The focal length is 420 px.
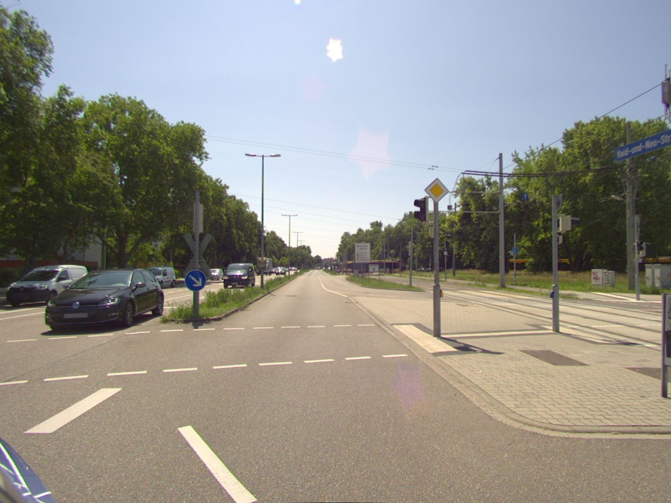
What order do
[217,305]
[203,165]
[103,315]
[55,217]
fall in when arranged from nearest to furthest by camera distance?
[103,315], [217,305], [55,217], [203,165]

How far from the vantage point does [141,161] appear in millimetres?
41164

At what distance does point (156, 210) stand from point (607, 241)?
5330cm

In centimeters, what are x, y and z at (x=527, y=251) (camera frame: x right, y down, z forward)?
(3077, -1, 6653)

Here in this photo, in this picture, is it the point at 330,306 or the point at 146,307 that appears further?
the point at 330,306

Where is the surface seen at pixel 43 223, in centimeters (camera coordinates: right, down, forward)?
(-2057, -195, 2974)

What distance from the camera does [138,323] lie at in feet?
35.9

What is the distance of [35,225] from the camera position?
28819 millimetres

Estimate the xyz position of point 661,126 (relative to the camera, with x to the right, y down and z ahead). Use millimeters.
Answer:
(4268, -1593, 5432)

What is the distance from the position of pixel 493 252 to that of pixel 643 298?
105 ft

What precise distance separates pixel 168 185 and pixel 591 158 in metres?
47.5

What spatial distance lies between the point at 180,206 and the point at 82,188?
16.3 m

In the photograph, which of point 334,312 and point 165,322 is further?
point 334,312

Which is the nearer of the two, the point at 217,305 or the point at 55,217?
the point at 217,305

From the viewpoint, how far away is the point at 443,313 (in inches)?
575

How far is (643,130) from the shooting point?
572cm

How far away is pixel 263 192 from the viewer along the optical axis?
27480 millimetres

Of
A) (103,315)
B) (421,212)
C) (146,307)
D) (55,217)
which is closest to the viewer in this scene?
(421,212)

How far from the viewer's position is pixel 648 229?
4427cm

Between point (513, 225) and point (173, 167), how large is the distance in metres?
39.4

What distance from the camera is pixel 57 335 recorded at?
30.0 feet

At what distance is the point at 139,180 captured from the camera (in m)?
44.6

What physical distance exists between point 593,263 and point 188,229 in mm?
59110
